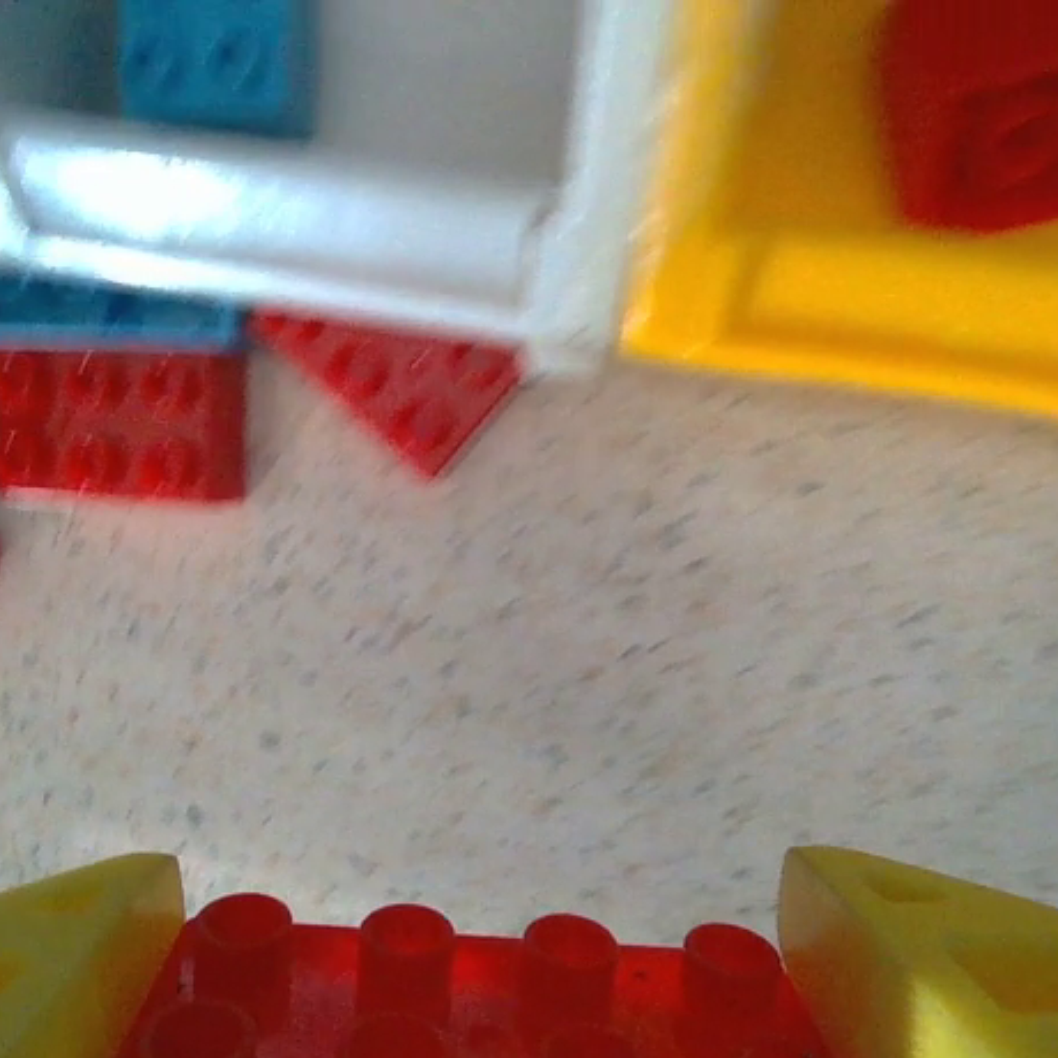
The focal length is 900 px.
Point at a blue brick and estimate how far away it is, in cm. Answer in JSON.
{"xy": [203, 63], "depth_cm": 16.2}
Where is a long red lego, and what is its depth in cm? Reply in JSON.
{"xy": [132, 424], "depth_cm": 17.7}
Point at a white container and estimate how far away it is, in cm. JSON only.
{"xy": [458, 194], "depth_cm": 13.8}
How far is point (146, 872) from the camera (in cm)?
8.6
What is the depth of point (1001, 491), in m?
0.173
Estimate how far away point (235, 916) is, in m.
0.080
